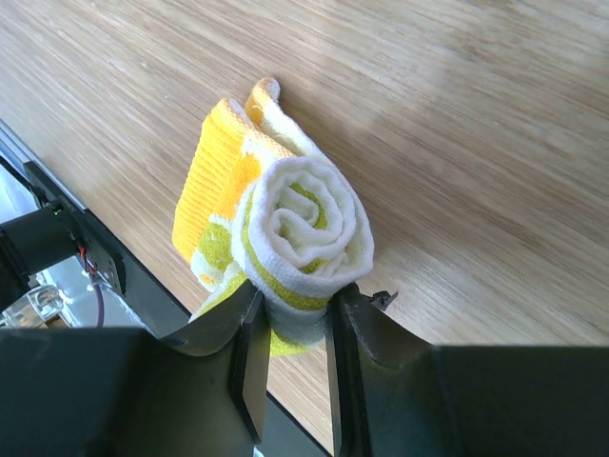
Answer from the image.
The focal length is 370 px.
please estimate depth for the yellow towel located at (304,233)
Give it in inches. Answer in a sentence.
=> The depth of the yellow towel located at (304,233) is 4.4 in.
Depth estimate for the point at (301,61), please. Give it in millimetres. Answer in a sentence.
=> Seen from the camera, the point at (301,61) lies at a depth of 133 mm.
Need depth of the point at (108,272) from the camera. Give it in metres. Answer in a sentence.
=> Along the camera's viewing axis, the point at (108,272) is 0.406 m out.
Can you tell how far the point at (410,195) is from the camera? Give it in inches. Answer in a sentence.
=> Along the camera's viewing axis, the point at (410,195) is 5.1 in out.
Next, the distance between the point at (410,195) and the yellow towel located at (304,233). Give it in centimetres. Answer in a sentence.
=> The direct distance between the point at (410,195) and the yellow towel located at (304,233) works out to 4.2 cm.
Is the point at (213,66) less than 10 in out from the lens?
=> yes
